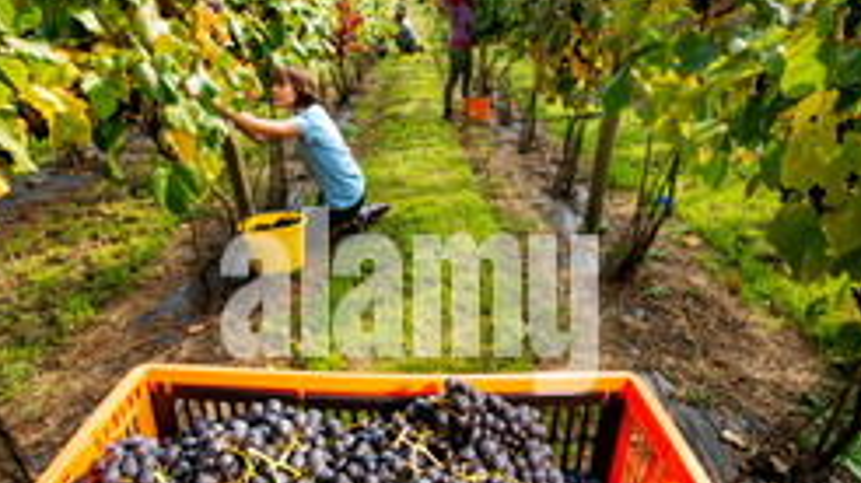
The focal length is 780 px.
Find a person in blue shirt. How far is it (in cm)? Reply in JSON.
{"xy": [316, 148], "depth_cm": 412.9}
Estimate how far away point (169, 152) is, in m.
2.495
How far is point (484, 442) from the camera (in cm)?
191.7
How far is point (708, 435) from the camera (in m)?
2.992
